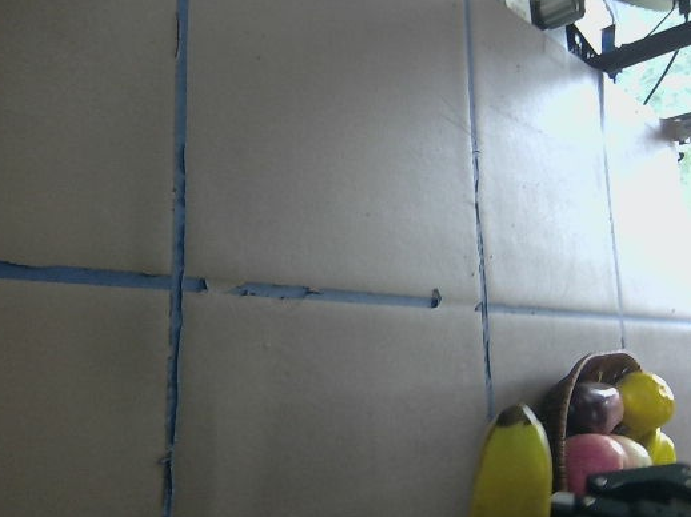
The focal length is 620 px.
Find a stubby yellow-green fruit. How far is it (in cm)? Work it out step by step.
Pixel: (647, 396)
Opposite edges: (641, 372), (651, 431)
Apparent size = √((651 − 641)² + (431 − 372)²) = 60 px
True size ≈ 7.3 cm
Distance from the camera = focal length × true size / apparent size = 620 × 7.3 / 60 = 75.4 cm
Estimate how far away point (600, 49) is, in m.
1.266
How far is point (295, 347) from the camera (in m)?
0.477
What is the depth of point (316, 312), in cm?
49.9
